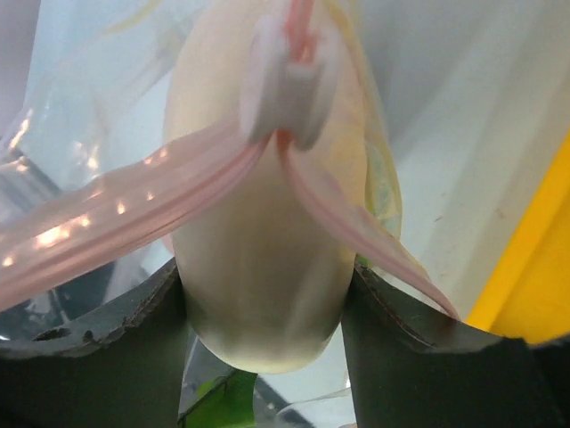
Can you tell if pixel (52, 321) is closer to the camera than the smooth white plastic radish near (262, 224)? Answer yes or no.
no
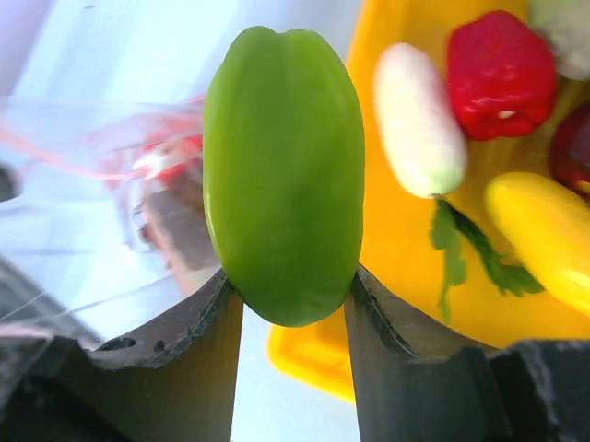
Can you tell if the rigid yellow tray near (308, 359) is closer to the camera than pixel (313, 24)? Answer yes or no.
yes
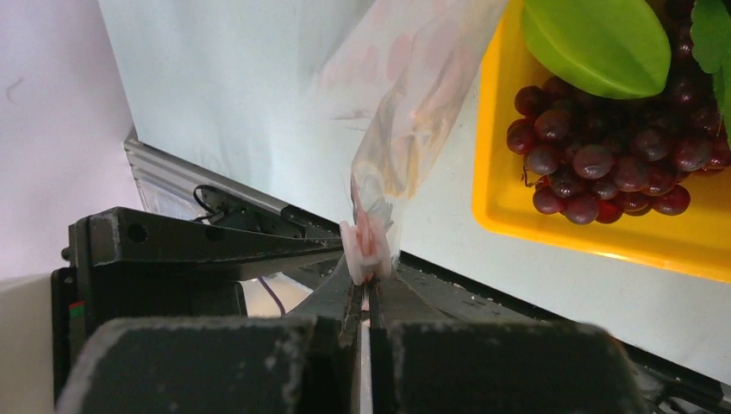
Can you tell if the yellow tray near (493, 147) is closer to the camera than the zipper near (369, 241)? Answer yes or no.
no
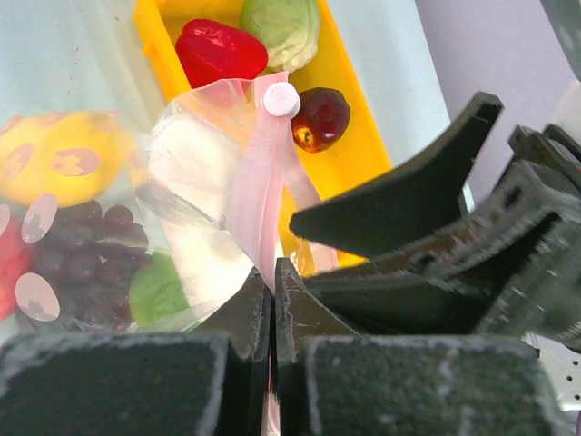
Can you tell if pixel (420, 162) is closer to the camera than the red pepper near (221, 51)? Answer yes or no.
yes
